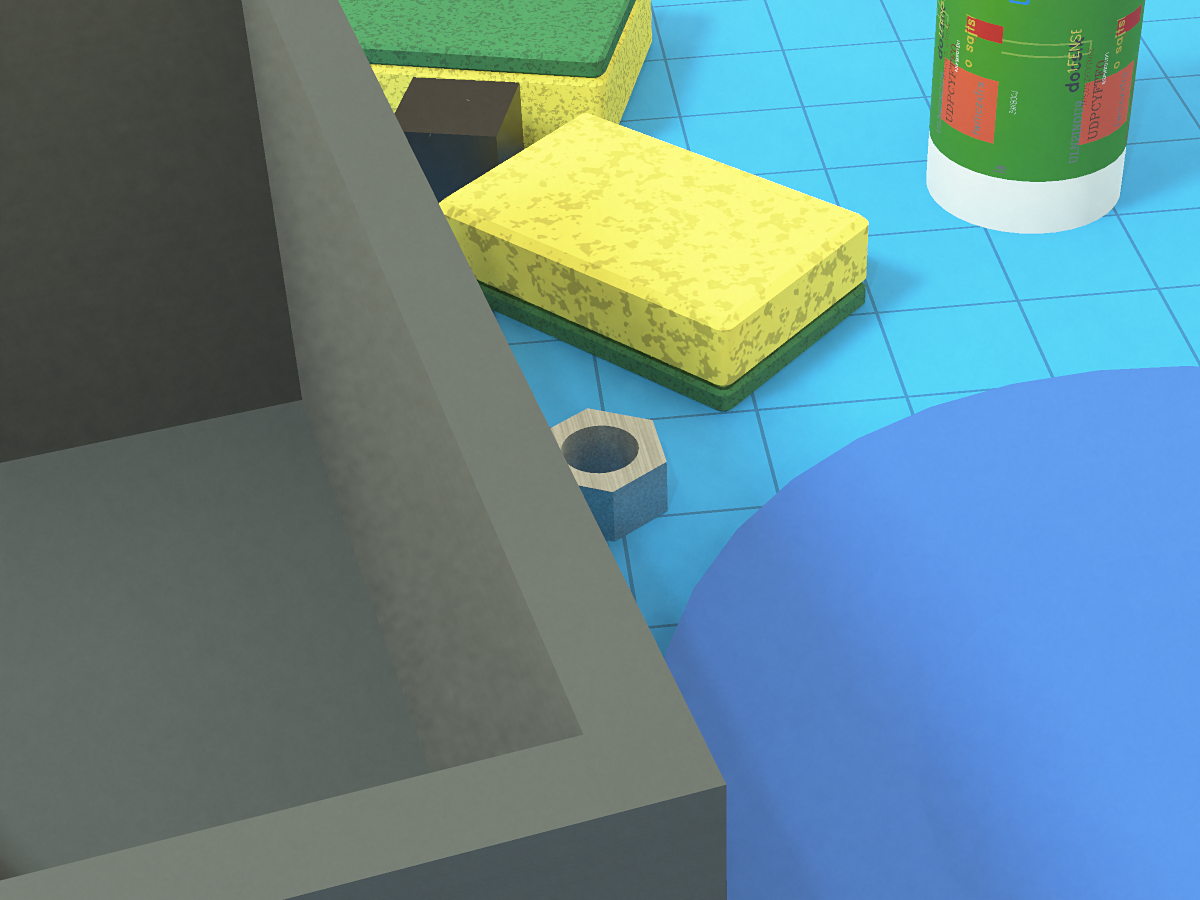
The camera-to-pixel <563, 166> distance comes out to 0.521 metres.
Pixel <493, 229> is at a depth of 0.501 metres.
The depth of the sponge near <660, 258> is 0.487 metres.
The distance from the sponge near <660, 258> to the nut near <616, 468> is 0.054 metres.
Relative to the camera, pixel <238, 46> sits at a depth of 0.431 metres.
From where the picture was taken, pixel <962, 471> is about 0.441 metres away.
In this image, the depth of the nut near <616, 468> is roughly 0.462 metres.
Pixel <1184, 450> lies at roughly 0.446 metres from the camera.
